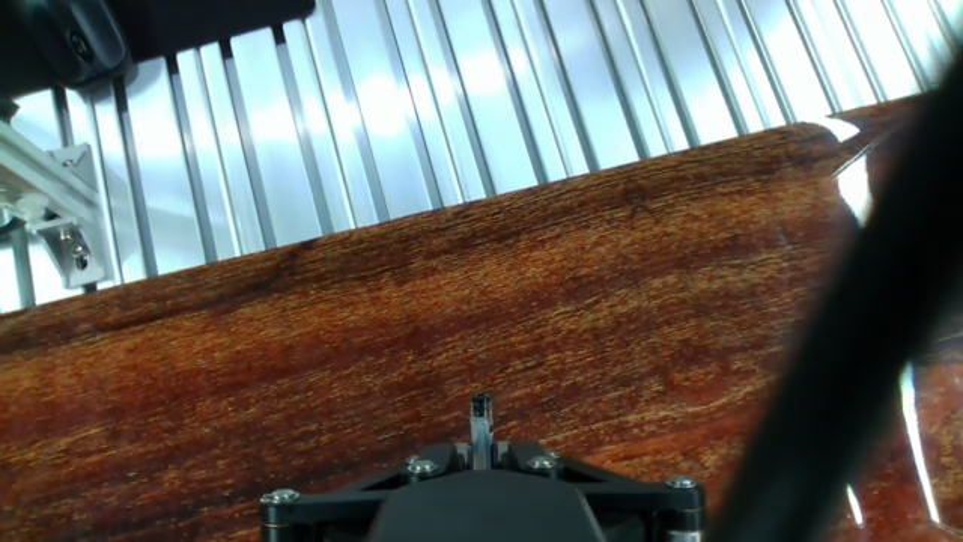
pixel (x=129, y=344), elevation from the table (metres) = 0.000
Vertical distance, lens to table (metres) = 0.467
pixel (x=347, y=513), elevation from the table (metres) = 0.329
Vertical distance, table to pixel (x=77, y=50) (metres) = 0.024
